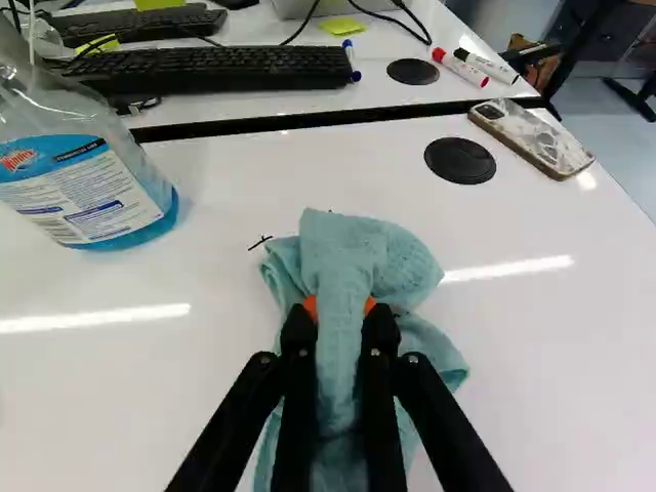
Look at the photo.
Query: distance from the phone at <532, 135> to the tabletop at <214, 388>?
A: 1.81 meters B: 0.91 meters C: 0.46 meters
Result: C: 0.46 meters
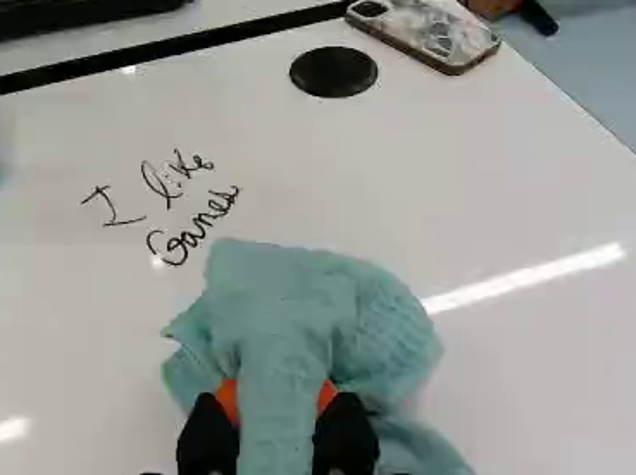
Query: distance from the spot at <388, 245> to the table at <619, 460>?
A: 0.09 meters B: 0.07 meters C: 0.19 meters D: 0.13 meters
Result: C: 0.19 meters
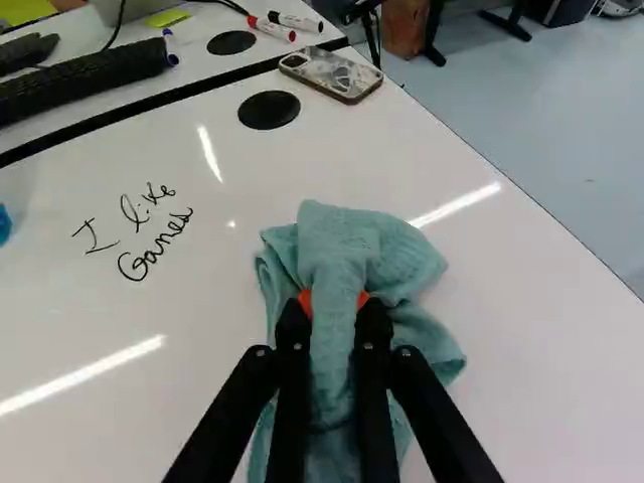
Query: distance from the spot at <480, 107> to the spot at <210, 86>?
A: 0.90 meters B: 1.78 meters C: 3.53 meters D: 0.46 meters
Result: B: 1.78 meters
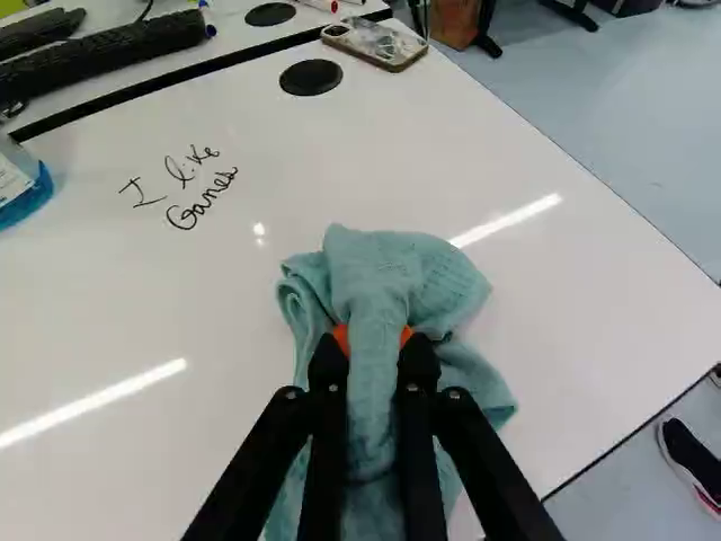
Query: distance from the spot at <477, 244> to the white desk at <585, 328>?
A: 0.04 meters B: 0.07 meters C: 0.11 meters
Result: C: 0.11 meters
